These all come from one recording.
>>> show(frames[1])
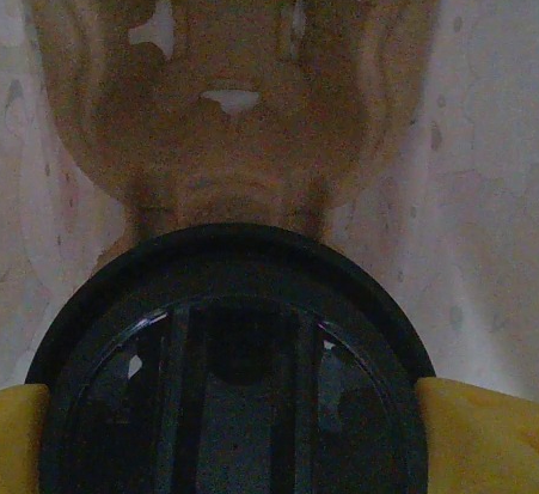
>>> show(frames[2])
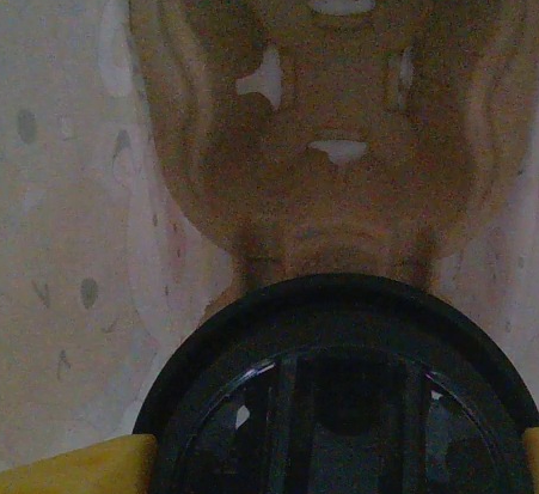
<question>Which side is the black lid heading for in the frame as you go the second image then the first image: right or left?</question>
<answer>Left</answer>
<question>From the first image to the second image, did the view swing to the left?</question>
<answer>Yes</answer>
